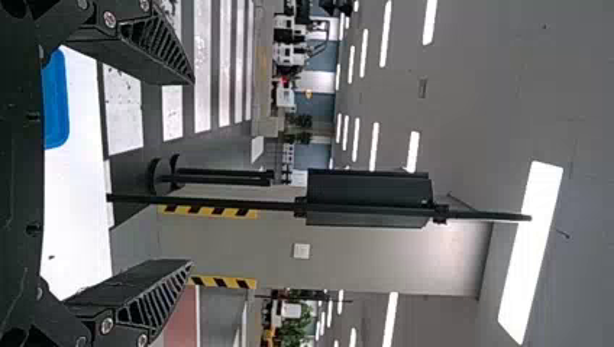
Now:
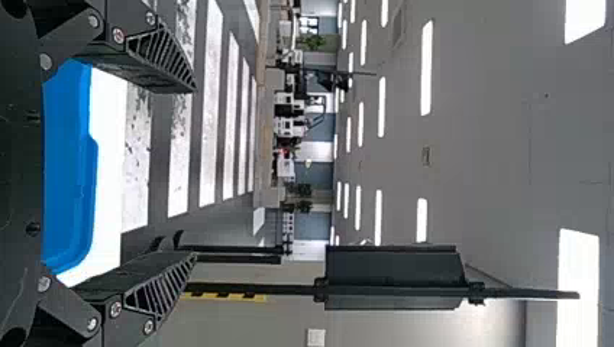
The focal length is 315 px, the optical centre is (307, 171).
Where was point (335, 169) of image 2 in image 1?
[336, 101]
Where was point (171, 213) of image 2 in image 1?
[166, 137]
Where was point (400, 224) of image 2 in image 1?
[392, 157]
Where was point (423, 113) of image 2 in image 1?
[425, 42]
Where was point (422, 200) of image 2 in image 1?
[415, 133]
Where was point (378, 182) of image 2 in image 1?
[376, 115]
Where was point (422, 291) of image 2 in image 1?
[391, 210]
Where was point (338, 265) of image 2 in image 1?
[318, 186]
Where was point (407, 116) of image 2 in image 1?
[409, 45]
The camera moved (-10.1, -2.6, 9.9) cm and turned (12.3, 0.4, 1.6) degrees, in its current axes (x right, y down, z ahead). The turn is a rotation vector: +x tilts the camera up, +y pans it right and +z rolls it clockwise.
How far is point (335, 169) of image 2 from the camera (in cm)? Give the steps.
In image 1: (336, 101)
Lens distortion: small
With the camera's turn undone = (336, 101) rotated by (-12.3, -0.4, -1.6) degrees = (332, 169)
Shift in x = 332 - 335 = -3 px, too small to triangulate
Depth: about 1102.3 cm
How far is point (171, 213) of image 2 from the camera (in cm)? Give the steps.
In image 1: (166, 137)
Lens distortion: small
With the camera's turn undone = (166, 137) rotated by (-12.3, -0.4, -1.6) degrees = (163, 209)
Shift in x = 163 - 171 = -8 px, too small to triangulate
Depth: about 228.7 cm
